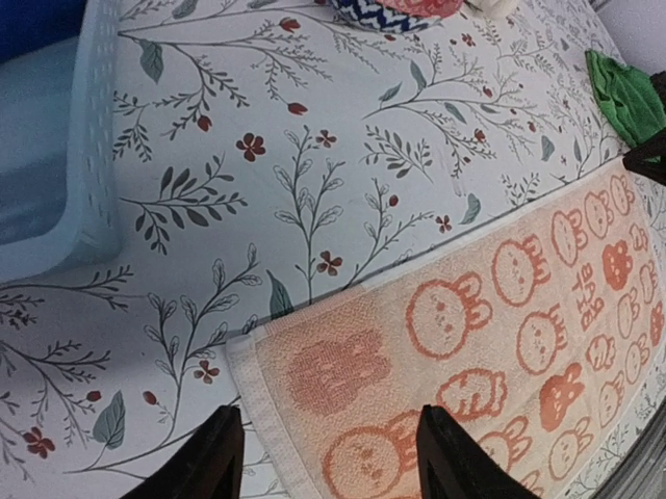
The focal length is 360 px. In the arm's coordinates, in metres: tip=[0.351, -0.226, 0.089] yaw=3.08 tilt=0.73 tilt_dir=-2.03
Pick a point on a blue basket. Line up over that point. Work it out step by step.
Blue basket: at (54, 187)
Spot straight below the gripper: (278, 379)
Gap right in the image ~ -0.129 m
Gap up in the image ~ 0.093 m
Image right, in the arm's axes = (cos(yaw), sin(yaw)) = (cos(3.08), sin(3.08)) = (-0.998, 0.062)
Image up, in the arm's axes = (-sin(yaw), cos(yaw)) = (-0.062, -0.998)
Move = gap right * image right + gap up * image up = -0.129 * (-0.998, 0.062) + 0.093 * (-0.062, -0.998) = (0.123, -0.101) m
Target = tip + move = (0.351, -0.226) + (0.123, -0.101) = (0.474, -0.327) m
Distance to move = sqrt(0.123**2 + (-0.101)**2) = 0.159 m
Lined up already (within 0.02 m)? 0.159 >= 0.02, so no
